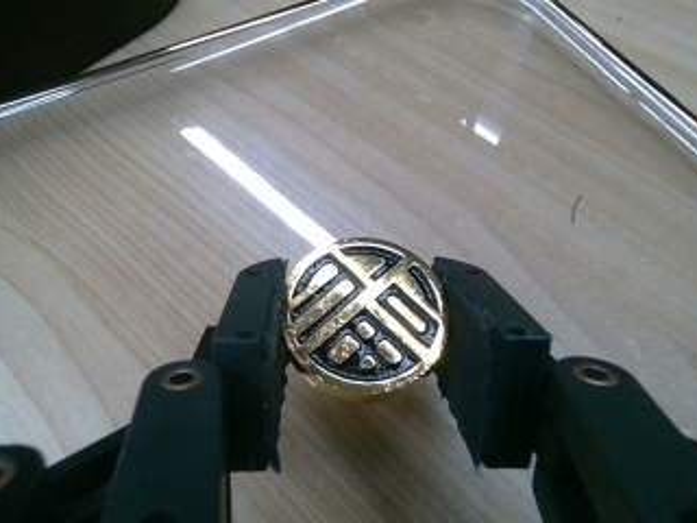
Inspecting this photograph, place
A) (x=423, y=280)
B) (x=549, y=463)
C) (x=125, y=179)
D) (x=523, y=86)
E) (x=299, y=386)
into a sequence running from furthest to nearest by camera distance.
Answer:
(x=523, y=86), (x=125, y=179), (x=299, y=386), (x=423, y=280), (x=549, y=463)

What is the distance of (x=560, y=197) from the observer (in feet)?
0.484

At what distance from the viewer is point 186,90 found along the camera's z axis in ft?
0.556

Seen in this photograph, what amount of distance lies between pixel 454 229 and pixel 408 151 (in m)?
0.032

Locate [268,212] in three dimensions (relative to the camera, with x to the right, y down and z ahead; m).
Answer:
(-0.025, -0.015, 0.144)

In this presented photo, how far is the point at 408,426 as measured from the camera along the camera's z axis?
0.376 feet

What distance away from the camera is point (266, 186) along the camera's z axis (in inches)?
5.85

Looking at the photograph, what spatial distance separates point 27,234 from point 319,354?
11.3cm

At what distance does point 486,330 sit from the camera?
0.074 m

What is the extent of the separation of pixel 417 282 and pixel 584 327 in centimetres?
6.4

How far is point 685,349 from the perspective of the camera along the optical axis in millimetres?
126

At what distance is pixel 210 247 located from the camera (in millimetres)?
138

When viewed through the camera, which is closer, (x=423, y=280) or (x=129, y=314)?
(x=423, y=280)

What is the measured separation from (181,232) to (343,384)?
0.084 m

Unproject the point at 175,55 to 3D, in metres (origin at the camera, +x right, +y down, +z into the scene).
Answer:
(-0.067, -0.080, 0.178)

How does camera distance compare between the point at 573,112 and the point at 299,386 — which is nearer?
the point at 299,386

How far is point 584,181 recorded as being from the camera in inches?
5.94

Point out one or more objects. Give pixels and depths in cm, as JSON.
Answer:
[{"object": "round knob", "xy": [369, 319], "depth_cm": 8.5}, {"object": "lid", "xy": [532, 131], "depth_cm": 16.0}]
